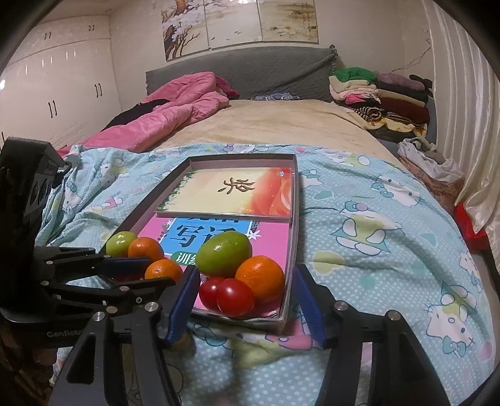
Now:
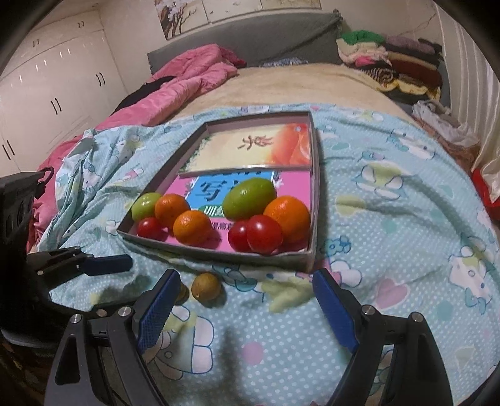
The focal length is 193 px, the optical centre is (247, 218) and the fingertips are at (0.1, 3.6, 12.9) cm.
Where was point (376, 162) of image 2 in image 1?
[359, 213]
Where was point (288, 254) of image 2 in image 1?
[258, 319]
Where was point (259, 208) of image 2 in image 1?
[233, 265]
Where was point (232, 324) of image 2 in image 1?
[201, 375]
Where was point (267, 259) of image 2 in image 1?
[237, 322]
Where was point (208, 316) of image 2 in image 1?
[178, 365]
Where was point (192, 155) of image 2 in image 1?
[172, 192]
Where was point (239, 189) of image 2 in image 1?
[213, 244]
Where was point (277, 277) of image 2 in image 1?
[246, 338]
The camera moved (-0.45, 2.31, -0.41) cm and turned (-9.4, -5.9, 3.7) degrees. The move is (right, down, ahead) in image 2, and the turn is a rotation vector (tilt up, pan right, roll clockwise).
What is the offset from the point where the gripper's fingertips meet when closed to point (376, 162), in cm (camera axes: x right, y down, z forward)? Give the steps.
In image 1: (359, 213)
Lens distortion: too large to triangulate
Estimated depth ≈ 19.9 cm
Right of the camera ≈ 16.5 cm
Down from the camera ≈ -7.3 cm
Offset = (right, down, depth) - fingertips = (16.5, -7.3, 19.9) - (0.1, 3.6, 12.9) = (16.4, -10.9, 7.0) cm
If I closed now, would that point be between the fingertips? no
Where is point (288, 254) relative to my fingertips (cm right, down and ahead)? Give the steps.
In image 1: (258, 319)
Lens distortion: too large to triangulate
Estimated depth ≈ 13.0 cm
Right of the camera = (x - centre x) · depth / focal length = (288 - 247) · 13.0 / 193 = 2.8 cm
Down from the camera = (y - centre y) · depth / focal length = (254 - 218) · 13.0 / 193 = 2.4 cm
Offset = (right, down, depth) - fingertips = (2.8, 2.4, 13.0) - (0.1, 3.6, 12.9) = (2.7, -1.2, 0.1) cm
If I closed now, would that point be between the fingertips? maybe
